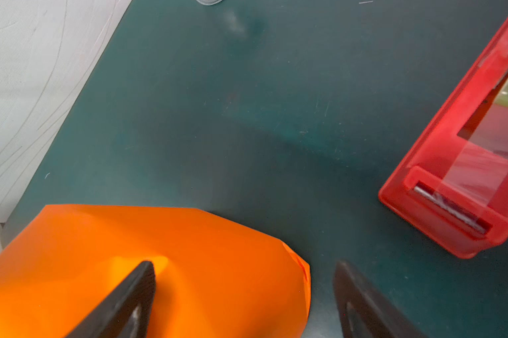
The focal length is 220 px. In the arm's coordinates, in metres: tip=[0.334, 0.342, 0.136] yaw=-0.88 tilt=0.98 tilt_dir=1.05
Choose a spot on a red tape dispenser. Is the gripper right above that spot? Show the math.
Red tape dispenser: at (476, 168)
Going straight down, the gripper lands at: (304, 261)
Error right in the image ≈ 0.105 m
Error up in the image ≈ 0.041 m
Image right, in the arm's axes = (cos(yaw), sin(yaw)) = (cos(-0.88), sin(-0.88)) = (0.637, -0.771)
Image up, in the arm's axes = (-sin(yaw), cos(yaw)) = (0.771, 0.637)
Move = error right × image right + error up × image up = 0.105 × (0.637, -0.771) + 0.041 × (0.771, 0.637) = (0.098, -0.055) m
New position = tip + move = (0.334, 0.342) + (0.098, -0.055) = (0.432, 0.287) m
Distance to move = √(0.098² + (-0.055)²) = 0.112 m
Lined up (within 0.02 m)? 0.112 ≥ 0.02, so no
